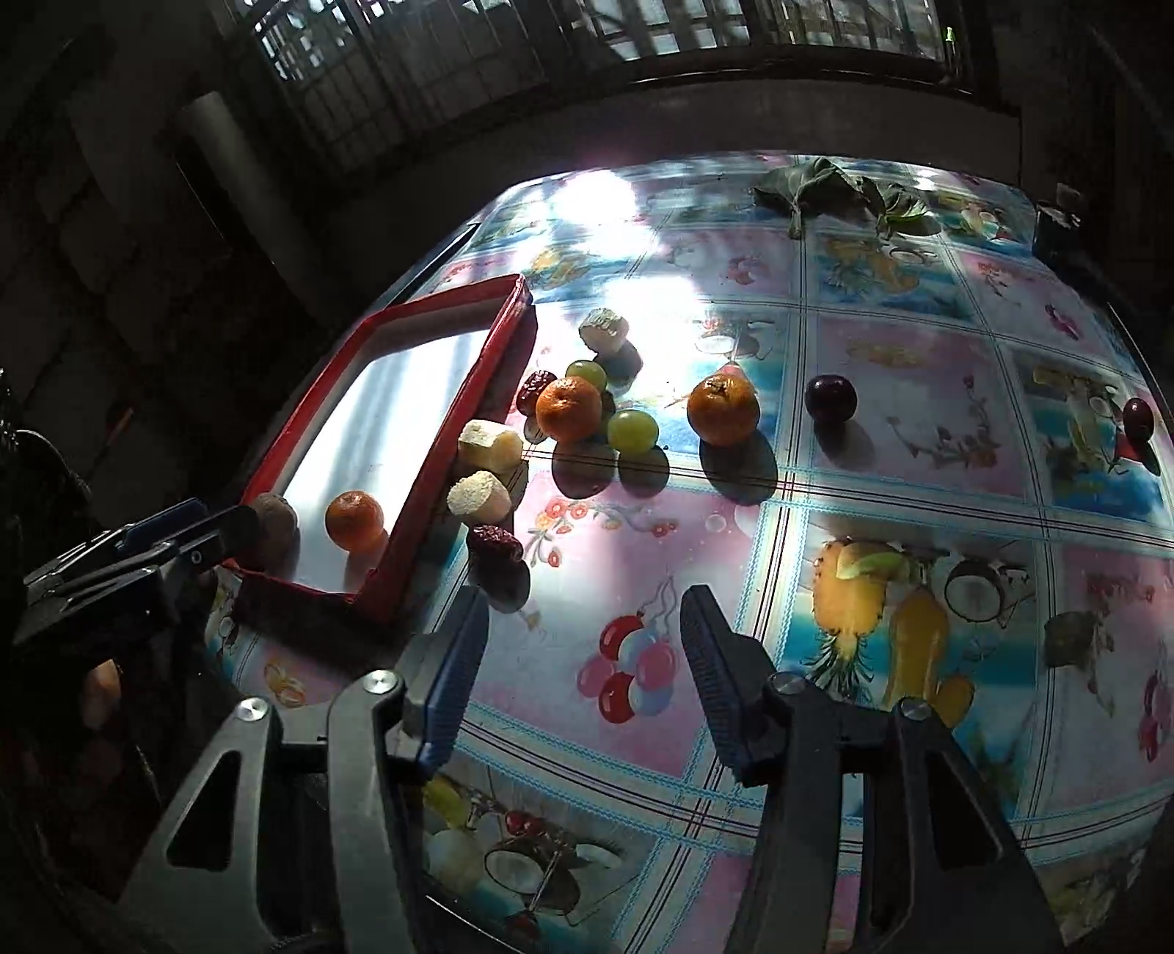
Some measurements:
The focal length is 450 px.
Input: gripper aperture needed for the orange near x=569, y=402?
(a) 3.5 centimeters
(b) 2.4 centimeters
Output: a
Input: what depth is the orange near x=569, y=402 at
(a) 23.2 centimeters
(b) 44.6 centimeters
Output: a
